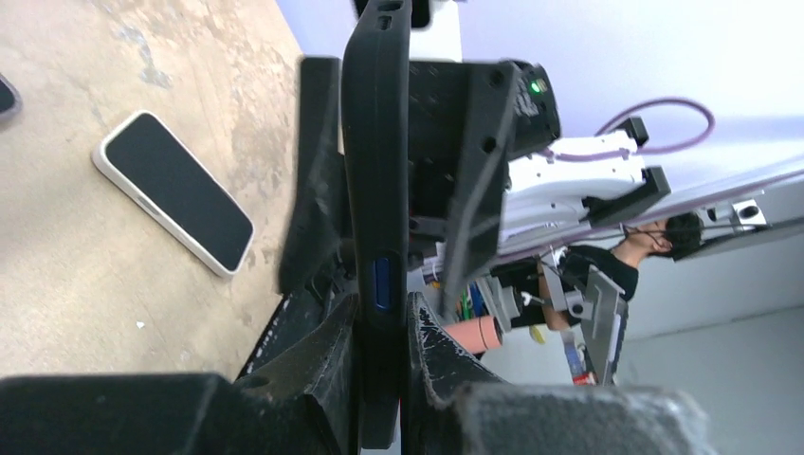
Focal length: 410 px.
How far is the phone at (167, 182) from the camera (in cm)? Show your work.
Actual size ~ 15.0 cm
Edge pixels: (114, 130), (243, 258)
Apparent size = sqrt((243 - 114)**2 + (258 - 130)**2) = 182 px
Depth = focal length * actual size / apparent size = 410 * 15.0 / 182 = 33.8 cm
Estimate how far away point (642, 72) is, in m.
0.666
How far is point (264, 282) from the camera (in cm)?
43.1
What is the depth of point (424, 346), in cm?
9.1
